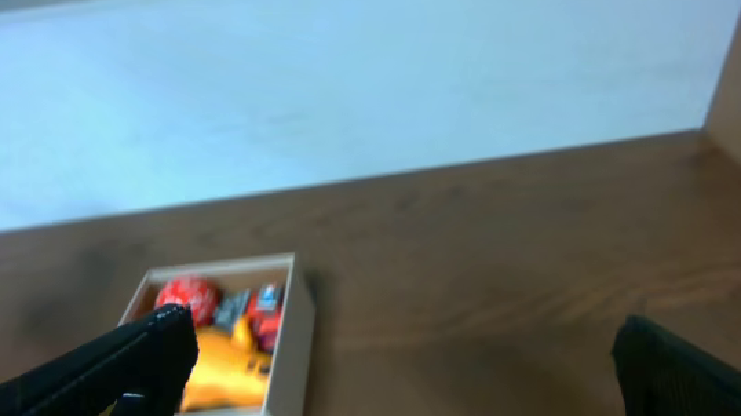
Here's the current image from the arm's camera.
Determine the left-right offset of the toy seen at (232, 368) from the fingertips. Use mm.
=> 173 to the left
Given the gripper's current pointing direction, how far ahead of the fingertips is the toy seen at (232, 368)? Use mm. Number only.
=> 258
